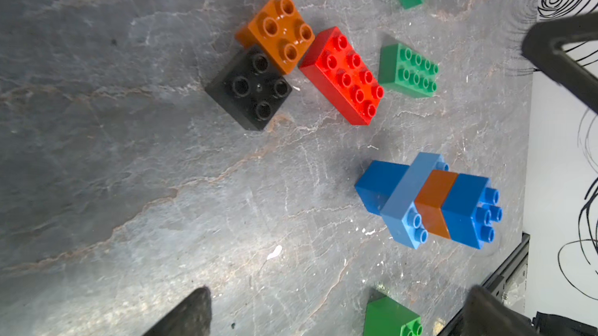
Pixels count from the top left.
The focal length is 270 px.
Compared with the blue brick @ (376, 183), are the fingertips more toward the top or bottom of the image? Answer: Bottom.
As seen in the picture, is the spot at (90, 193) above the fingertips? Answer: Yes.
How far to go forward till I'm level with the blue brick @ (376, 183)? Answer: ~118 millimetres.
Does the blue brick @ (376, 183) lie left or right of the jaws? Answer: Right.
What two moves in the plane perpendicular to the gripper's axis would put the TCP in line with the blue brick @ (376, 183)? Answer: Right by 33 millimetres; down by 34 millimetres.
